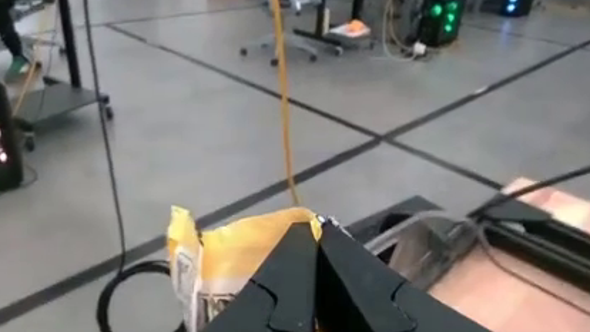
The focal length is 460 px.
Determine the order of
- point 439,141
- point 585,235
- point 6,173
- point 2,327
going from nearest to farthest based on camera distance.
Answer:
point 585,235
point 2,327
point 6,173
point 439,141

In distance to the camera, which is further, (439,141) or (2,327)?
(439,141)

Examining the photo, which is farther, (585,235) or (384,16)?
(384,16)

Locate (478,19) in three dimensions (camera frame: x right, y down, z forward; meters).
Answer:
(2.119, -1.711, 5.469)

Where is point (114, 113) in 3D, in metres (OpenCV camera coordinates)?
(-1.126, -0.329, 2.799)

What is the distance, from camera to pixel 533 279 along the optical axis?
453 millimetres

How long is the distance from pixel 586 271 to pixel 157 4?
5.763 m

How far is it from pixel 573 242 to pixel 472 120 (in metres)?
2.689

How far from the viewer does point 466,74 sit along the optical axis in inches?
150.41

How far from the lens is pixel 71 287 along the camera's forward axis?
153.2cm

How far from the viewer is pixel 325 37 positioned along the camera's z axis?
414.7 cm

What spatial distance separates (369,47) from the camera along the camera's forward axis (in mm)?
4293

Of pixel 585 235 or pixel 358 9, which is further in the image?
pixel 358 9

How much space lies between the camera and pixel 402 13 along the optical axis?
4.388 meters

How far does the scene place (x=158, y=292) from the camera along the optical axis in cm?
149.1

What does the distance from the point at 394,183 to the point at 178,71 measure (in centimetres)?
201.4

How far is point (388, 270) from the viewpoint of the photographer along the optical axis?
0.079 meters

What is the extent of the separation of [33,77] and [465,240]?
302.0cm

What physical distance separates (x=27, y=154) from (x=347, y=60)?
2628 mm

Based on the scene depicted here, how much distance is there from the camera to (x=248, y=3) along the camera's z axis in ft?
18.467

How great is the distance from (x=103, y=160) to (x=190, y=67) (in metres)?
1.548

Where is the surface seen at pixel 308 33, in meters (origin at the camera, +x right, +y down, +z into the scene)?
(0.116, -1.223, 4.252)

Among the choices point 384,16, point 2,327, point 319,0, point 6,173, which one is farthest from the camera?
point 384,16
